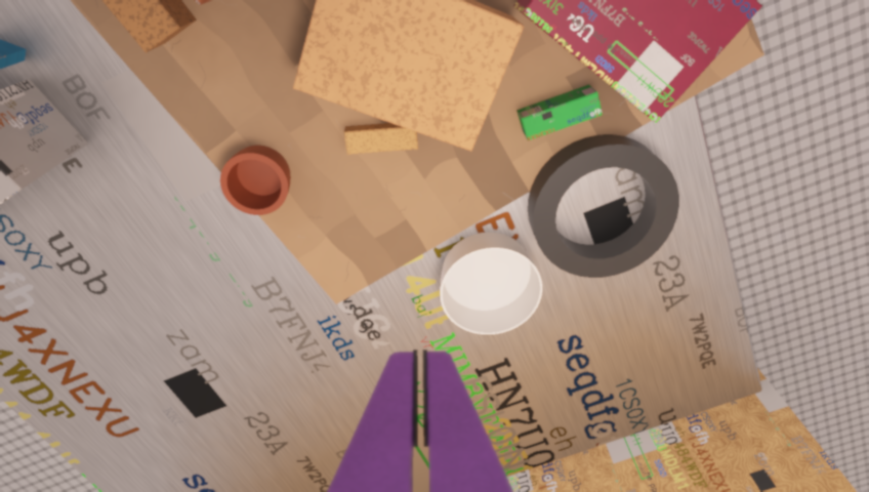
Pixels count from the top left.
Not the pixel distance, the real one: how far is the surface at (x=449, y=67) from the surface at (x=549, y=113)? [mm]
84
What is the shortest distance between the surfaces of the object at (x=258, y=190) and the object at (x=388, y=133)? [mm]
45
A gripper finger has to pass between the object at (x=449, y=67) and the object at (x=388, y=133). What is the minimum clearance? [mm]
5
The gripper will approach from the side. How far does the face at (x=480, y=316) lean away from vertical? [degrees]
7
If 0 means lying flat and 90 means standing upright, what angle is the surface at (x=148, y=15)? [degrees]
0
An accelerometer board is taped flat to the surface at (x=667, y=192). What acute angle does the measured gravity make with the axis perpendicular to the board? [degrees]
0
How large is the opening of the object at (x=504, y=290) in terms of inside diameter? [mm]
78
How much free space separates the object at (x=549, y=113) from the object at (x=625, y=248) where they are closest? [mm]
21
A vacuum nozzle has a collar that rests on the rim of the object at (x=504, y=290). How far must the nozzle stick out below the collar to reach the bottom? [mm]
29
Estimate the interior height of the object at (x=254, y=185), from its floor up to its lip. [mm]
22
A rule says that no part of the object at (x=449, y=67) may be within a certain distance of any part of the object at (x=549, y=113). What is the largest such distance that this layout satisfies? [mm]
29
